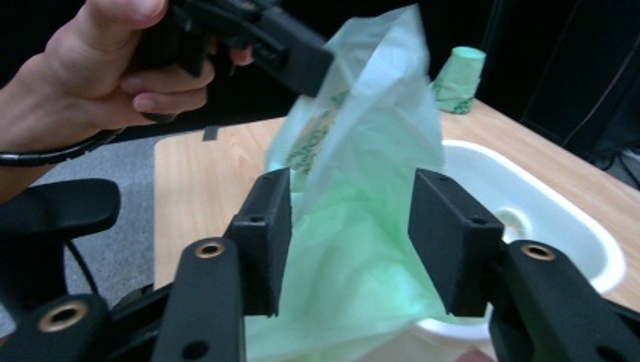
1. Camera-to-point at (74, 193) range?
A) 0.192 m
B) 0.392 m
B)
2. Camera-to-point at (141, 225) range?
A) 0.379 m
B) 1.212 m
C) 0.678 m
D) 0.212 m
B)
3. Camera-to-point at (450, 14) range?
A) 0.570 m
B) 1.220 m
B)
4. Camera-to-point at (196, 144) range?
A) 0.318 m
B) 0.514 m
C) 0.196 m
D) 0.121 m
B)
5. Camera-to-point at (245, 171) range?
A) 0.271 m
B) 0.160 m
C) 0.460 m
C)
